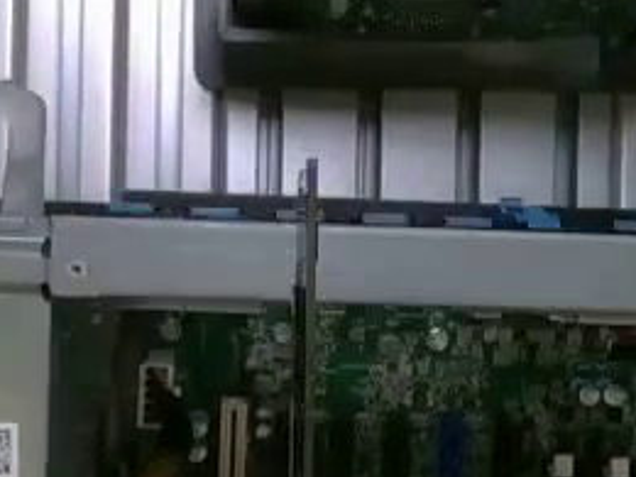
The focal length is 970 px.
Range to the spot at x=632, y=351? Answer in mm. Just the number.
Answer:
375
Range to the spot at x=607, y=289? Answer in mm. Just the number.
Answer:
219
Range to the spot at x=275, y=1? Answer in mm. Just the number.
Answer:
327
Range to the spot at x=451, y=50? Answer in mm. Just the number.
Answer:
380
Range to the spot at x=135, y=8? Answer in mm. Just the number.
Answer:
379
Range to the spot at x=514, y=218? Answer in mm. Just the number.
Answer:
248
